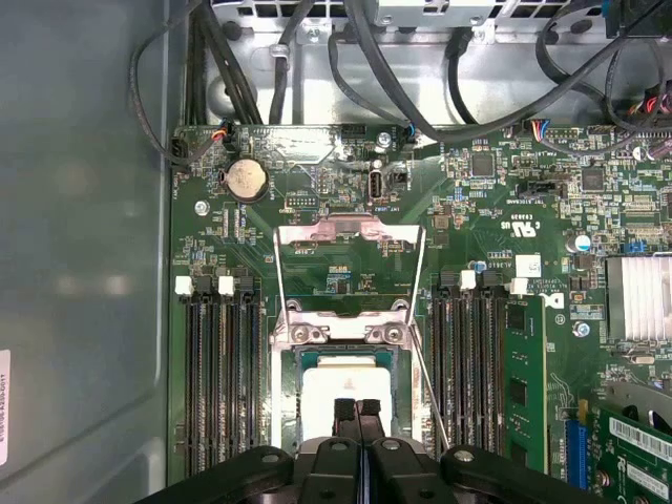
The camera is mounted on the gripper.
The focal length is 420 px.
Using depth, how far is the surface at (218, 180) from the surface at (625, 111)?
219 mm

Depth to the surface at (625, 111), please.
222 mm

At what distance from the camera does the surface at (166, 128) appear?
211 mm

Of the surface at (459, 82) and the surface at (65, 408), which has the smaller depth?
the surface at (65, 408)

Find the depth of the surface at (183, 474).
206 mm

